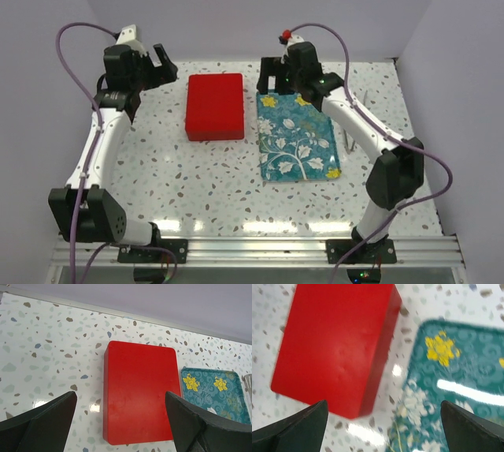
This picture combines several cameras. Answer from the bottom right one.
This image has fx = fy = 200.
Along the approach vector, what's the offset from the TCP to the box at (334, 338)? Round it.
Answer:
Around 20 centimeters forward.
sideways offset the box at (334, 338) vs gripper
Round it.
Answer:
For the box at (334, 338): 9 centimeters left.
